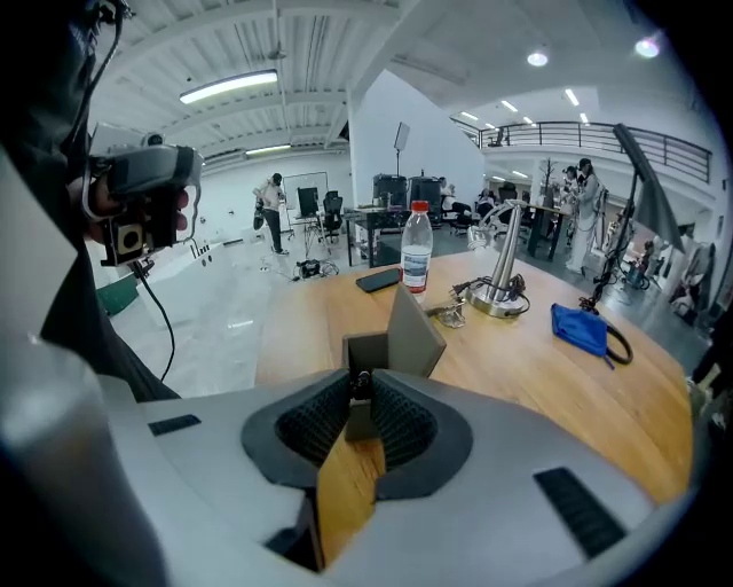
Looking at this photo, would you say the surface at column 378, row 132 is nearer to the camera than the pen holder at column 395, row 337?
no

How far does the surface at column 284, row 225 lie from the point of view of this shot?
14.7 feet

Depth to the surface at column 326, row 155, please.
13.4 feet

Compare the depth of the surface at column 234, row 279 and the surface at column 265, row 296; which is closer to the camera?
the surface at column 265, row 296

